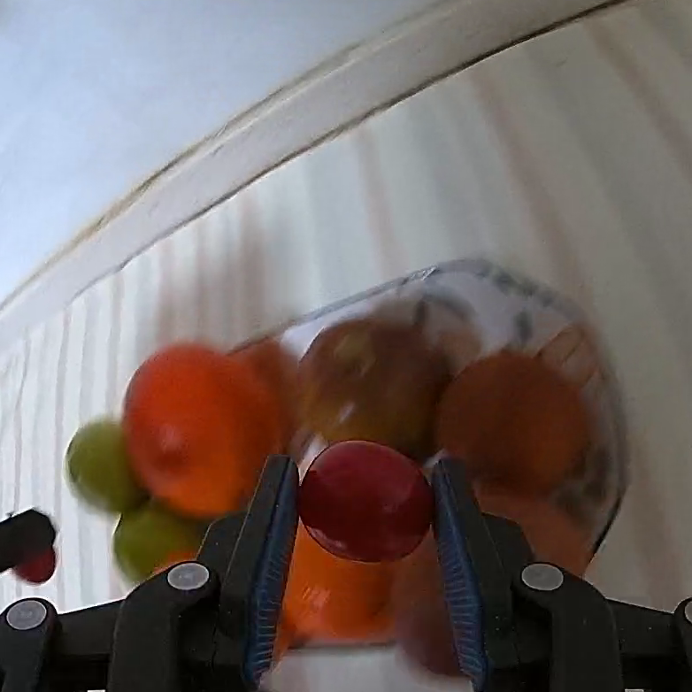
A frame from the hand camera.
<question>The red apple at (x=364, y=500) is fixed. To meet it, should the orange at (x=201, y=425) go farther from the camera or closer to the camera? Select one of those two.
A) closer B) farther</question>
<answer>A)</answer>
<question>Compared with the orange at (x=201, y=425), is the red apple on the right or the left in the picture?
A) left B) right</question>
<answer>B)</answer>
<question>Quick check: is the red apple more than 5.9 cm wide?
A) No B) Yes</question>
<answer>A)</answer>
